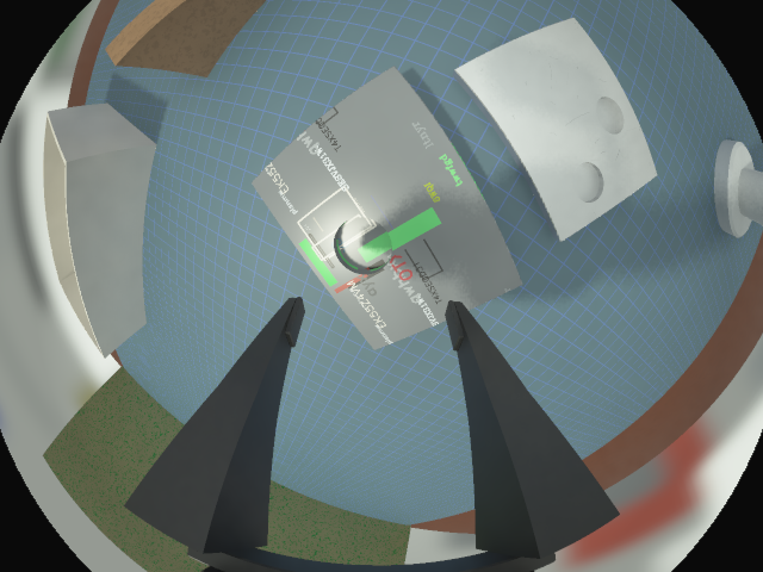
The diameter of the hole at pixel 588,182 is 2.3 cm.
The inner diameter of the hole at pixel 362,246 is 3.2 cm.
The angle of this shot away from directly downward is 29°.
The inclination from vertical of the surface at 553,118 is 90°.
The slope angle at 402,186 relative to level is 0°.
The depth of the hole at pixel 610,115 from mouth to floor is 0.5 cm.
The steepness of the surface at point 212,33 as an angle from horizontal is 90°.
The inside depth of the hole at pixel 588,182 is 0.4 cm.
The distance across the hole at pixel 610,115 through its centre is 2.3 cm.
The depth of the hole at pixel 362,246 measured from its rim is 0.7 cm.
